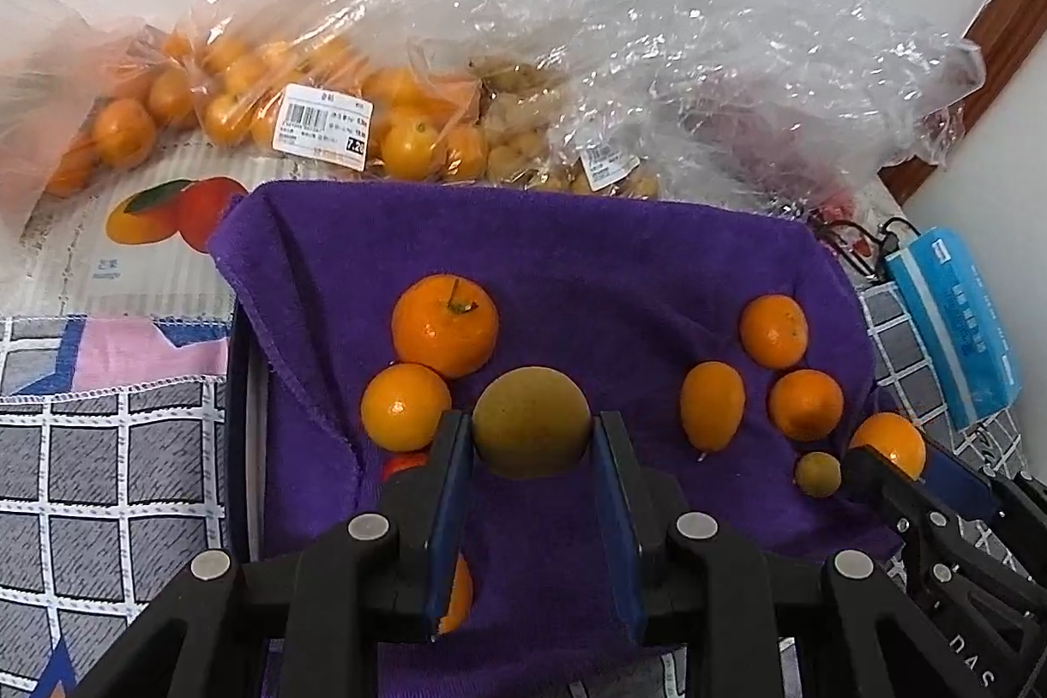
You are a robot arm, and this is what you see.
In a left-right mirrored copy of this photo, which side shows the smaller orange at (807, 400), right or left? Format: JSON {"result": "left"}
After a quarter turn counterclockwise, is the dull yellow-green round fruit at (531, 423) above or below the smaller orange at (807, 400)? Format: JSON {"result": "below"}
